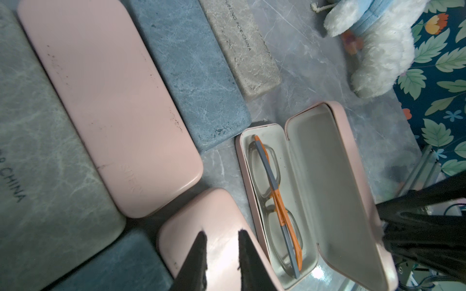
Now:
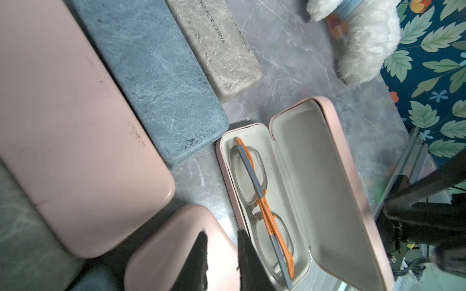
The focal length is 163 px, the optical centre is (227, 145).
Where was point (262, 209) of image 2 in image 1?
[275, 201]
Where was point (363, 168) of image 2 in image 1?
[373, 178]
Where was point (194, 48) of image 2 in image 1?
[225, 53]
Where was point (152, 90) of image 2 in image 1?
[190, 85]
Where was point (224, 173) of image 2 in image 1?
[242, 166]
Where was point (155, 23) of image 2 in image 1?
[195, 30]
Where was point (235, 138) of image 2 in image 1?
[253, 135]
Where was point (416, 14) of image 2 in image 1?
[431, 35]
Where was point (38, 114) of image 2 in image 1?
[104, 96]
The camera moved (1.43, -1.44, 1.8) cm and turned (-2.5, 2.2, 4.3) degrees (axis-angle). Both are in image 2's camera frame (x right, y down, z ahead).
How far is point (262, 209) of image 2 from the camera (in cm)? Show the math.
In image 1: (275, 201)
Lens distortion: small
Corrected for the turn = (275, 201) rotated by (2.5, -2.2, -4.3) degrees = (271, 189)
Shift in y = 189 - 209 = -20 px
Pixels from centre = 189 - 145 = 44 px
Depth = (focal length * move down - pixels from centre * move ahead) / shift = (163 * (-1.44) - 44 * 1.8) / (-20) = (-234.72 - 79.2) / (-20) = -313.92 / (-20) = 15.7 cm
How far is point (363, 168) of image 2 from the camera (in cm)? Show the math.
In image 1: (373, 178)
Lens distortion: small
Corrected for the turn = (373, 178) rotated by (2.5, -2.2, -4.3) degrees = (363, 159)
Shift in y = 159 - 168 = -9 px, too small to triangulate
Depth ~ 29.5 cm
